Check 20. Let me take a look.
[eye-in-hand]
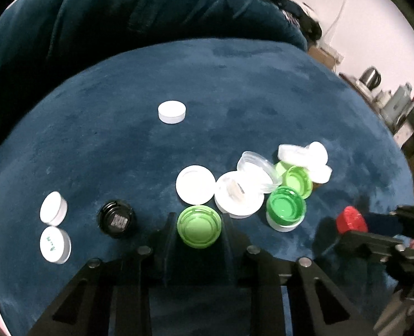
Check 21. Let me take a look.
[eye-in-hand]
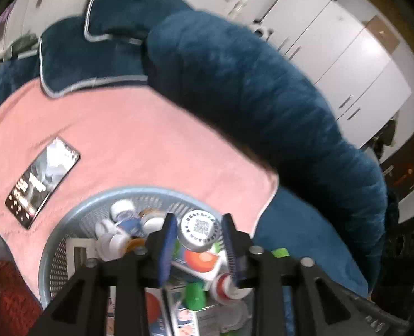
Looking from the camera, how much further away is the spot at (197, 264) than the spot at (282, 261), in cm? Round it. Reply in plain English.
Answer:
About 9 cm further away.
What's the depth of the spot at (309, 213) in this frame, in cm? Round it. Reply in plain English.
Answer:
The camera is 53 cm from the spot at (309, 213).
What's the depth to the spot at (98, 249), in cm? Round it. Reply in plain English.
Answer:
Estimated at 14 cm.
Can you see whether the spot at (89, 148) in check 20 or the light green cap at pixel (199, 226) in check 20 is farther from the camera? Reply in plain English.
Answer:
The more distant is the spot at (89, 148) in check 20.
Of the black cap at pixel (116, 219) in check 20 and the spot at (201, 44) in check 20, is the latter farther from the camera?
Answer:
yes
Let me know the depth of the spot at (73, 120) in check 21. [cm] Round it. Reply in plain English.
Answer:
Close to 27 cm.
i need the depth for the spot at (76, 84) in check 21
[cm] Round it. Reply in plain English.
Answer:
The camera is 29 cm from the spot at (76, 84) in check 21.
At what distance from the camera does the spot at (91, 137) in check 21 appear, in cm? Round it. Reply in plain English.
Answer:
Around 28 cm.
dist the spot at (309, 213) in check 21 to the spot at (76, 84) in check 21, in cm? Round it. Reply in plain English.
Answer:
approx 81 cm
